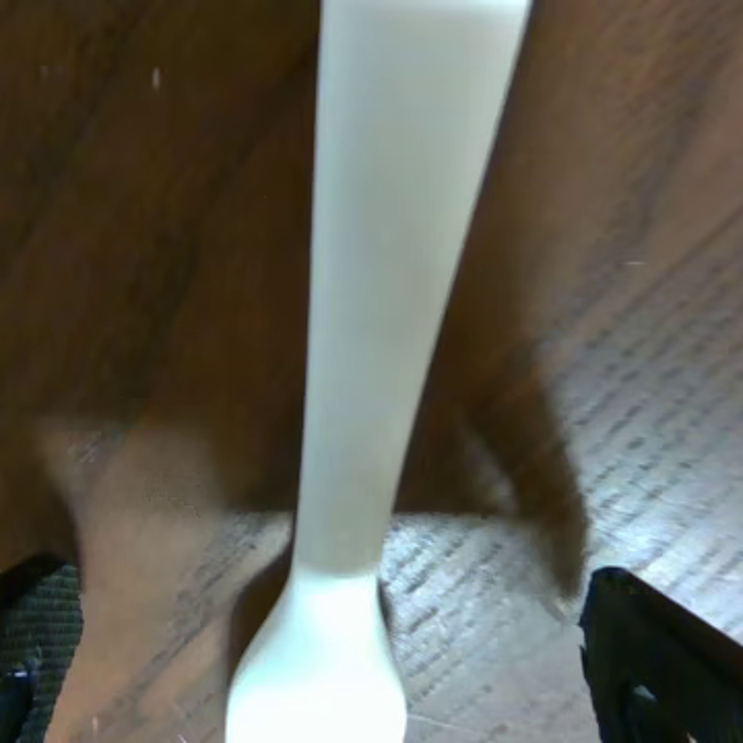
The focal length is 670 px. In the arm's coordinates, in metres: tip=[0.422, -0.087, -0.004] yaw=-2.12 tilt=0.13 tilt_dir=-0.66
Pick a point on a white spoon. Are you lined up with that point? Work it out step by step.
White spoon: pixel (417, 54)
Where the gripper would land: (324, 603)
Error right in the picture ~ 0.009 m
Error up in the picture ~ 0.073 m
Picture right, in the arm's axes = (cos(yaw), sin(yaw)) = (cos(-2.12), sin(-2.12)) = (-0.522, -0.853)
Picture up, in the arm's axes = (-sin(yaw), cos(yaw)) = (0.853, -0.522)
Move = error right * picture right + error up * picture up = 0.009 * (-0.522, -0.853) + 0.073 * (0.853, -0.522) = (0.058, -0.046) m
Target = tip + move = (0.422, -0.087) + (0.058, -0.046) = (0.480, -0.133) m
Distance to move = sqrt(0.058**2 + (-0.046)**2) = 0.074 m
Lined up (within 0.02 m)? 0.074 >= 0.02, so no
